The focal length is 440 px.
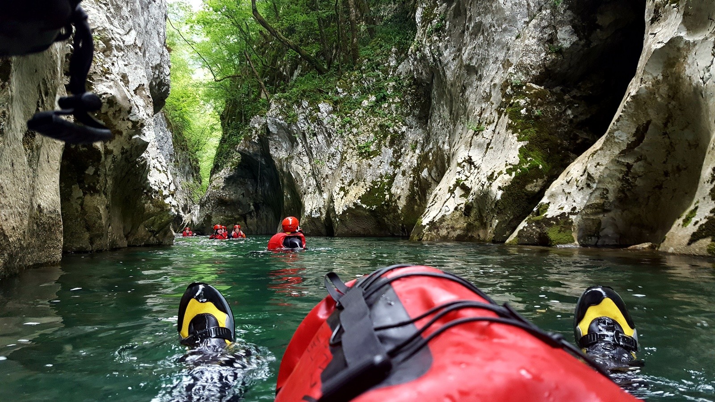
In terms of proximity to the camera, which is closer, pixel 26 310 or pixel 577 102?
pixel 26 310

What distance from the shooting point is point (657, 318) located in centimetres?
315

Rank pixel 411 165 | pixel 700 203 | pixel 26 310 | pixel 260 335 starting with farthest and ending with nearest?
pixel 411 165 → pixel 700 203 → pixel 26 310 → pixel 260 335

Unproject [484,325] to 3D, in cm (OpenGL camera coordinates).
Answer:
(27, -27, -94)

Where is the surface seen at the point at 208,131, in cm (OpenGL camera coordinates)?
(-1242, 581, -3659)

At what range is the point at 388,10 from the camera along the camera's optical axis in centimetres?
1969

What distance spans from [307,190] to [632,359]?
57.4 feet

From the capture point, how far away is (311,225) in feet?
62.0

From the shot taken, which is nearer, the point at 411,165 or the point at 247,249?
the point at 247,249

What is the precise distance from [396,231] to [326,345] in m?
15.0

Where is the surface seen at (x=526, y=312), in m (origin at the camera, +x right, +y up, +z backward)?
(1.27, -0.84, -3.31)

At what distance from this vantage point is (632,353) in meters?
2.41

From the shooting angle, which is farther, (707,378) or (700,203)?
(700,203)

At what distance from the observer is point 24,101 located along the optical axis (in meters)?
4.59

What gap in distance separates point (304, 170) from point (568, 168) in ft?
41.1

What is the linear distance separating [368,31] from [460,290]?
2123 cm

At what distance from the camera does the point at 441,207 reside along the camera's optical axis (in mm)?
11898

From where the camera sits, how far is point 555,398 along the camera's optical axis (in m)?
0.80

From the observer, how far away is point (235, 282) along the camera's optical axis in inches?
205

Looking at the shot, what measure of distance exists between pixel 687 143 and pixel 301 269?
20.3ft

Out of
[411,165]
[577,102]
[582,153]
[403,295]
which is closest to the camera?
[403,295]

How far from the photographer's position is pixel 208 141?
37938mm

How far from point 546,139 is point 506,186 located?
1594mm
